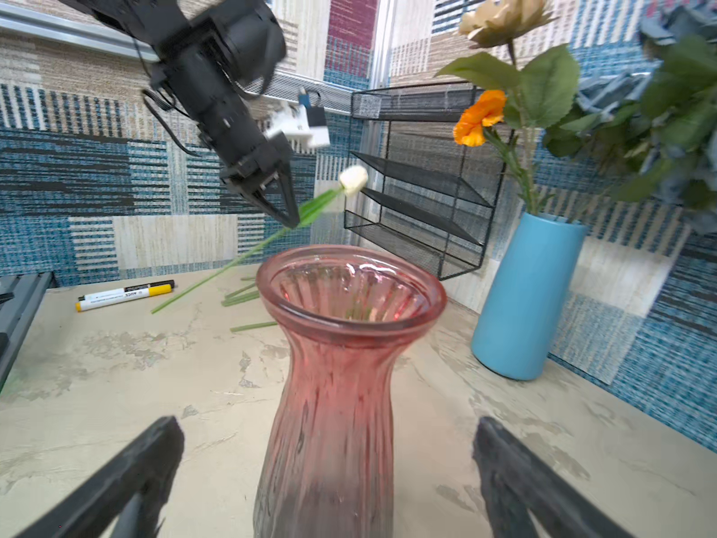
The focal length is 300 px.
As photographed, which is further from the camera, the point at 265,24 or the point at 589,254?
the point at 589,254

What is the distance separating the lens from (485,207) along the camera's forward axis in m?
0.626

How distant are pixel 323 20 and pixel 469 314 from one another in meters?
0.695

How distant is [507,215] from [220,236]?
630 mm

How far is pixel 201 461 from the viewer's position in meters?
0.277

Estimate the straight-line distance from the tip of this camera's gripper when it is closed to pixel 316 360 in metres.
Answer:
0.044

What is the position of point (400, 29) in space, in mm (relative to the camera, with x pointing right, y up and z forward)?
(98, 546, 744)

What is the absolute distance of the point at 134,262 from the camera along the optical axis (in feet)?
2.024

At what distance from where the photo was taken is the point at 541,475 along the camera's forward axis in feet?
0.244

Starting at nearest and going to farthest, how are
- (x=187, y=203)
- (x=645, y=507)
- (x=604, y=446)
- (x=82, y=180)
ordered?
(x=645, y=507) < (x=604, y=446) < (x=82, y=180) < (x=187, y=203)

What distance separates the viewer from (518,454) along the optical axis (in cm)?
8.1

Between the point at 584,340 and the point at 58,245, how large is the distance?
0.962m

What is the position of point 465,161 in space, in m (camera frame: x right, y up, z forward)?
(0.221, 0.212, 0.664)

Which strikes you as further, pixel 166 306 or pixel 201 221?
pixel 201 221

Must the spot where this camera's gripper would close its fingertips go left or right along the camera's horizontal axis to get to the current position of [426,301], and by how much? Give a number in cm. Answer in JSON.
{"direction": "right", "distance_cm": 4.6}

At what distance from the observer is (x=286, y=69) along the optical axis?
675 millimetres

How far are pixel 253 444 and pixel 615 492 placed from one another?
14.46 inches

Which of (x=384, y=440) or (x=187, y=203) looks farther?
(x=187, y=203)

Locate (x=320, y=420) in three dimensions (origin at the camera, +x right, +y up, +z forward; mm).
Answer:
(-20, -73, 154)

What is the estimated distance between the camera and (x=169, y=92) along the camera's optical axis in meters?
0.282

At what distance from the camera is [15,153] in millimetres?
456

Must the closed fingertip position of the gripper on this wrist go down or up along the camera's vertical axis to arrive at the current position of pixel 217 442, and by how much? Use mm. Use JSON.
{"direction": "down", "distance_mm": 116}

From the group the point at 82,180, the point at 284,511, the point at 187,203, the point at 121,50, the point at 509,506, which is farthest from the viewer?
the point at 187,203

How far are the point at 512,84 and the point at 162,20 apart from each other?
1.189ft

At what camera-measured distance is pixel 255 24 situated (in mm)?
288

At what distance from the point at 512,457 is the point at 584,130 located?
39.2 cm

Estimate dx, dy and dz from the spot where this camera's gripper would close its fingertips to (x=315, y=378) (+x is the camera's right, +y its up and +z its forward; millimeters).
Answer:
(-10, 0, 50)
